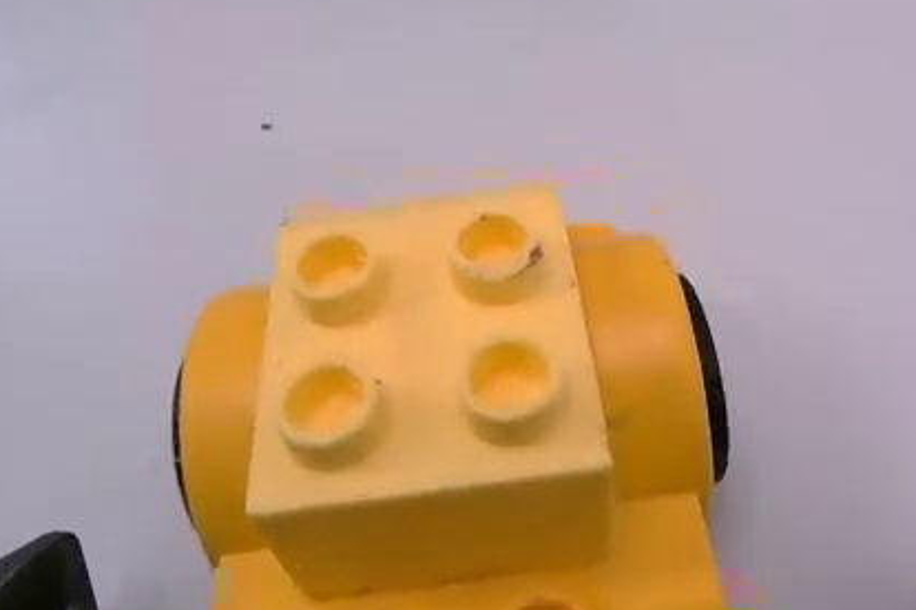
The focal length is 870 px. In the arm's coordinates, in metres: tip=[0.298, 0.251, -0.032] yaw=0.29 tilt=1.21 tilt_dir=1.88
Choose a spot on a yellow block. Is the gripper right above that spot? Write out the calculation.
Yellow block: pixel (430, 383)
Spot straight below the gripper: (517, 577)
Error right in the image ~ -0.006 m
Error up in the image ~ 0.006 m
Image right, in the arm's axes = (cos(yaw), sin(yaw)) = (cos(0.29), sin(0.29)) = (0.958, 0.286)
Image up, in the arm's axes = (-sin(yaw), cos(yaw)) = (-0.286, 0.958)
Move = error right * image right + error up * image up = -0.006 * (0.958, 0.286) + 0.006 * (-0.286, 0.958) = (-0.007, 0.004) m
New position = tip + move = (0.298, 0.251) + (-0.007, 0.004) = (0.291, 0.255) m
Distance to move = sqrt((-0.007)**2 + 0.004**2) = 0.008 m
Lined up (within 0.02 m)? 0.008 < 0.02, so yes
